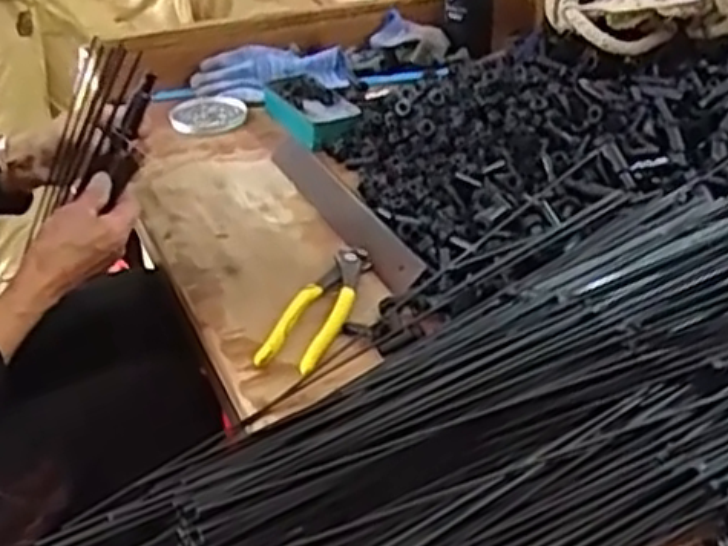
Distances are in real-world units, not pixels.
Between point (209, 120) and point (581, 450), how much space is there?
67.7 centimetres

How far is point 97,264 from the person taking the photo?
0.810 metres

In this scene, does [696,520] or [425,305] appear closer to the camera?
[696,520]

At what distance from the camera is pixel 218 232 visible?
88.2 centimetres

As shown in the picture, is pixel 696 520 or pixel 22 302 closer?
pixel 696 520

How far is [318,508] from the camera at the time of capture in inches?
21.45

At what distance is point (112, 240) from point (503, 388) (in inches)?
14.91

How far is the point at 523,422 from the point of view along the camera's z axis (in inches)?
23.48

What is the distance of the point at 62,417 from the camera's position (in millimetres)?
798

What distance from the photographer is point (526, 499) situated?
0.558m

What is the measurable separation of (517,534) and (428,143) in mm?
496

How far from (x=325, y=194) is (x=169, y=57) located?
34.4cm

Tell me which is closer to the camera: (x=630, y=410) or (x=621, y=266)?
(x=630, y=410)

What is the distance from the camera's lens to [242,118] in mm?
1088

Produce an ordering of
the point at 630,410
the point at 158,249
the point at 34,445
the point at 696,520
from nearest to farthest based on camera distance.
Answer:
the point at 696,520
the point at 630,410
the point at 34,445
the point at 158,249

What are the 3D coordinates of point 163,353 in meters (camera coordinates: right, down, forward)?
(-0.176, 0.070, 0.826)

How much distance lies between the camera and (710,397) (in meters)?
0.608

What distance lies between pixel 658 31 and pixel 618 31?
4.9cm

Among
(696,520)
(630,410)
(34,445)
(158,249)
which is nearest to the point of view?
(696,520)

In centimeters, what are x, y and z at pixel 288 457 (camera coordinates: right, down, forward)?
(-4.5, 10.9, 56.4)

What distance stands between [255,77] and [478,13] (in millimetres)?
306

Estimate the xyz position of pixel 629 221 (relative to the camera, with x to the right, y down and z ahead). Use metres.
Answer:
(0.218, -0.043, 0.778)

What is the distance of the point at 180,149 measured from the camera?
41.47 inches
